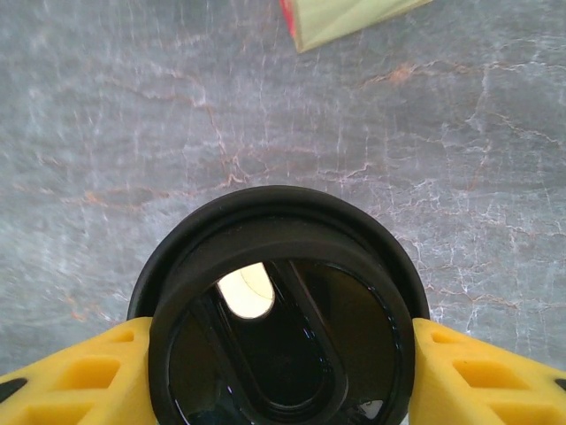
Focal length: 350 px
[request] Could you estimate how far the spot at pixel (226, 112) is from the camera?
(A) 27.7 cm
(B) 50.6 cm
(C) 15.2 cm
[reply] A
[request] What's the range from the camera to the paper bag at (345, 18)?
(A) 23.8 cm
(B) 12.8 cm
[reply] A
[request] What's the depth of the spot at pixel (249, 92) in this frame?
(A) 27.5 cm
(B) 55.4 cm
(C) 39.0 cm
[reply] A
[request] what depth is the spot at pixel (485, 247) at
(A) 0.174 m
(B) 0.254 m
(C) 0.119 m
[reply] B
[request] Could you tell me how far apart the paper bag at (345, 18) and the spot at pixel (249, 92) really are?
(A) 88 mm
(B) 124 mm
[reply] A
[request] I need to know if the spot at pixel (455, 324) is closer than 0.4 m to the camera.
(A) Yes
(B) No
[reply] A
